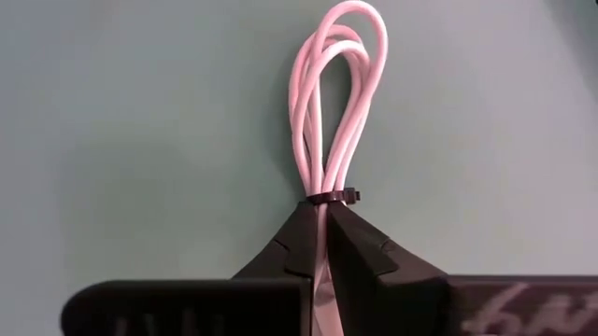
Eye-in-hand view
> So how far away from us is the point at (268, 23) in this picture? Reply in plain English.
Seen from the camera, the point at (268, 23) lies at a depth of 10.3 centimetres.
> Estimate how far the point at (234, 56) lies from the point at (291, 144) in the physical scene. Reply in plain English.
The Euclidean distance from the point at (291, 144) to the point at (234, 56) measures 3.5 centimetres.
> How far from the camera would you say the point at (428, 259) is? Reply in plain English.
The point at (428, 259) sits 12.5 centimetres from the camera.
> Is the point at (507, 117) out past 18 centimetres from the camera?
No.
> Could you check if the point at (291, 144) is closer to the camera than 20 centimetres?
Yes.
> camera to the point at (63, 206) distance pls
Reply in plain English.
Relative to the camera, the point at (63, 206) sits at a depth of 10.1 centimetres.
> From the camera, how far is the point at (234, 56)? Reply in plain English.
The point at (234, 56) is at a depth of 10.3 centimetres.
